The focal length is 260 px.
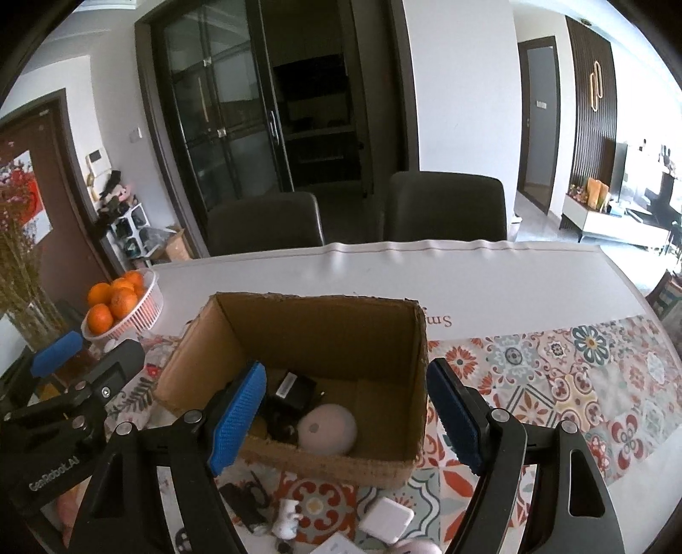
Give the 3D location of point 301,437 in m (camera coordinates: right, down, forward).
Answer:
(-0.047, 0.157, 0.254)

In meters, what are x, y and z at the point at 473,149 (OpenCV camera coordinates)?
(0.666, -0.746, 1.098)

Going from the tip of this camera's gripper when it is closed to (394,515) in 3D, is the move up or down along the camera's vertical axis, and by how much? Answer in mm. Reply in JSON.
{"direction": "down", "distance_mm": 178}

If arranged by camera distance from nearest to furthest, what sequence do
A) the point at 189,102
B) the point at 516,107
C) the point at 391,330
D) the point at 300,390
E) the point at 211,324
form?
the point at 391,330 < the point at 211,324 < the point at 300,390 < the point at 516,107 < the point at 189,102

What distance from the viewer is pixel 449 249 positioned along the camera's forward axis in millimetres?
553

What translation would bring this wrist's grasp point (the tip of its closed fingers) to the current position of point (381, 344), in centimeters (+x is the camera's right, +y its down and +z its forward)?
(3.7, 1.7, 14.0)

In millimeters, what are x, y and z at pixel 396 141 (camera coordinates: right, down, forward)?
(293, -869, 1304)

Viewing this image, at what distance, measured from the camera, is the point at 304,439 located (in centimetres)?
25.0

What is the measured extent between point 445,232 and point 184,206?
163.0cm

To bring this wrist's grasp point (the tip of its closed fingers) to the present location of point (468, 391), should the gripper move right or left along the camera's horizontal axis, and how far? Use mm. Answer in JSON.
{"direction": "right", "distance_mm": 41}

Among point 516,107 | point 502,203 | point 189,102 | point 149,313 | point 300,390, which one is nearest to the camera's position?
point 300,390

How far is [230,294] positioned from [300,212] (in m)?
0.425

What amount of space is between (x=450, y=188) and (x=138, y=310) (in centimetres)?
85.9

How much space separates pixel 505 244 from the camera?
0.544 metres

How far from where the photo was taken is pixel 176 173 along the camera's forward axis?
4.386ft

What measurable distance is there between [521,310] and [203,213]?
184.9 cm

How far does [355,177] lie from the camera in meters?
2.896

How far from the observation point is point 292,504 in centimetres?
20.5

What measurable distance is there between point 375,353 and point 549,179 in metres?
3.609

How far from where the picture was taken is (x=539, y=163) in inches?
94.26

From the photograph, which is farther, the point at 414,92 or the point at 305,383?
the point at 414,92

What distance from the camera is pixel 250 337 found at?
30.8 centimetres

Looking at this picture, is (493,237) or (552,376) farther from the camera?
(493,237)

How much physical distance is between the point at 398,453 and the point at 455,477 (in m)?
0.075

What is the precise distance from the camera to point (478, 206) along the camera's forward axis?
2.204ft

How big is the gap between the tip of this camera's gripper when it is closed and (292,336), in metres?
0.169

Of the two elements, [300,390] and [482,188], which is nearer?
[300,390]
